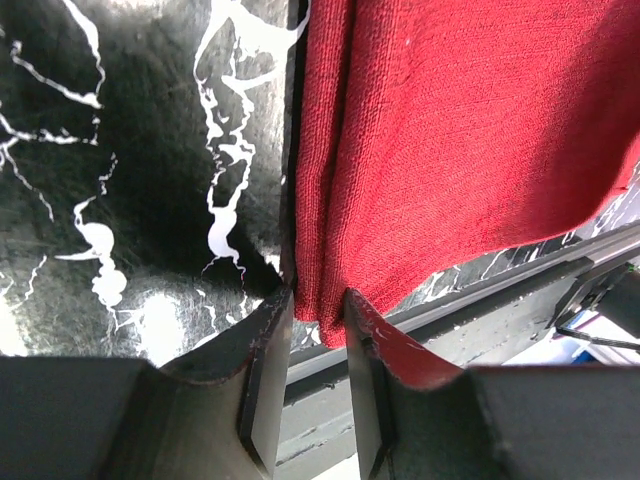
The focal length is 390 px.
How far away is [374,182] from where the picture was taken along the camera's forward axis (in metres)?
0.117

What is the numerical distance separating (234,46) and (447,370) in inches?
3.26

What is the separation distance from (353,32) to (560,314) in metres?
0.420

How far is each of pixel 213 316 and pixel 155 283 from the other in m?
0.028

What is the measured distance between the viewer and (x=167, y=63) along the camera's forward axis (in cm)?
8.3

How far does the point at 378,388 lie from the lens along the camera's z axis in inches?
2.43

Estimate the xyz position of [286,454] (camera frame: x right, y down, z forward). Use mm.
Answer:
(-22, 130, 238)

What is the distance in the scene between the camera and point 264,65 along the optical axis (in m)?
0.095

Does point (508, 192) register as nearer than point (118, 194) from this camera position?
No

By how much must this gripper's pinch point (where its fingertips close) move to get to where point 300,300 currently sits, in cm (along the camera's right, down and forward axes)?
(-0.6, 0.2, 0.0)

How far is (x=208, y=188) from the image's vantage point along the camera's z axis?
106 millimetres

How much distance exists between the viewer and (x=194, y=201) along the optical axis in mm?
106

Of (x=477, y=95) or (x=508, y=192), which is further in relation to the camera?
(x=508, y=192)

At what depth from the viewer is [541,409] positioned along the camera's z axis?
0.103ft

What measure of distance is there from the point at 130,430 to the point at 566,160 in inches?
8.53

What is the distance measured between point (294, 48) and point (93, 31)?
4.4cm

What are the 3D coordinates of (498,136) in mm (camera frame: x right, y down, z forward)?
(69, -42, 151)

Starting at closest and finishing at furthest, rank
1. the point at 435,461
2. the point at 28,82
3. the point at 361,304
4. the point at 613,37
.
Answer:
the point at 435,461 < the point at 28,82 < the point at 361,304 < the point at 613,37

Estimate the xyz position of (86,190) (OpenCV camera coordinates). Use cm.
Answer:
(-5.4, -1.2, 8.9)

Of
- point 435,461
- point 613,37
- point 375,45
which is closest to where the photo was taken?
point 435,461

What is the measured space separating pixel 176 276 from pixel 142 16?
69 mm

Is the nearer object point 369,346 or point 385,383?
point 385,383

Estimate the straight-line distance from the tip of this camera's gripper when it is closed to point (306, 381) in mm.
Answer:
82

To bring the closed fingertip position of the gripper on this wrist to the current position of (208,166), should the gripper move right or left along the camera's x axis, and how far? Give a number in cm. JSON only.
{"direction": "left", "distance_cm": 2.8}

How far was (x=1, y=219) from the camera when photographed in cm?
8.3

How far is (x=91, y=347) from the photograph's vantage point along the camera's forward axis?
116 millimetres

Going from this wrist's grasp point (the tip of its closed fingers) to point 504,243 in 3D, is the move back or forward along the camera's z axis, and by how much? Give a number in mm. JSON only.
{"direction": "forward", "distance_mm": 49}
